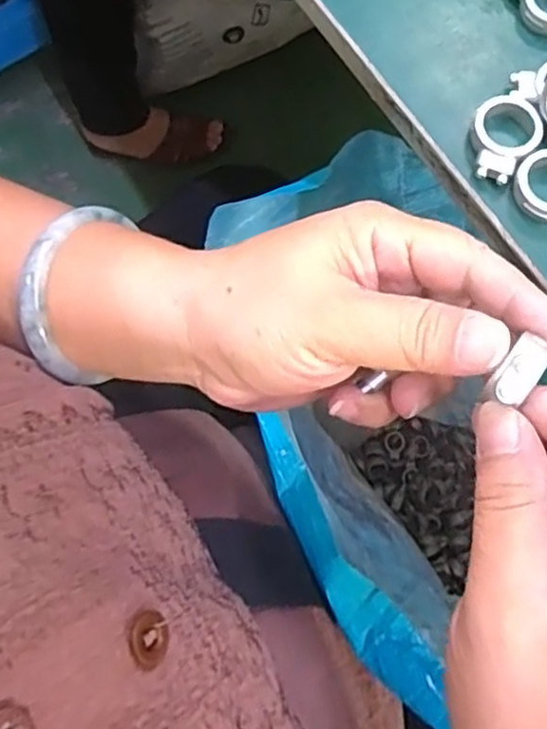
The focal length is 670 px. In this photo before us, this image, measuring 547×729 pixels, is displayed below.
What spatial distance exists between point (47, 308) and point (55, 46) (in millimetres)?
837

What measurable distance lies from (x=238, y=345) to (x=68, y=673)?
0.09 metres

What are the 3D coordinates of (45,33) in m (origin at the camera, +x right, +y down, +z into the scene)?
(-0.320, -0.475, 0.897)

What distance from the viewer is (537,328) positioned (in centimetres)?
19.3

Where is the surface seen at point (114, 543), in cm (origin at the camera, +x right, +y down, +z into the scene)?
(-4.3, 4.5, 21.2)

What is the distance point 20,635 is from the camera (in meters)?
0.18

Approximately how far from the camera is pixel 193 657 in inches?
8.16

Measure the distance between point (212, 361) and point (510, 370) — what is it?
0.09 m

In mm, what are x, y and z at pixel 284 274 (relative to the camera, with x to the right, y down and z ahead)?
(4, -31, 206)

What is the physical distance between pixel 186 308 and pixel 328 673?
17.5 centimetres

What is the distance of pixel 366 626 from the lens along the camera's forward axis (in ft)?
1.04

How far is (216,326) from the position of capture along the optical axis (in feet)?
0.69

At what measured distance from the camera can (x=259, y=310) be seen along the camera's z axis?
20.4 cm

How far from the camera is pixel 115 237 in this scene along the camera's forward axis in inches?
9.73

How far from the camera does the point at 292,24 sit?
94.9cm

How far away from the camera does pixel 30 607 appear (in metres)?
0.19
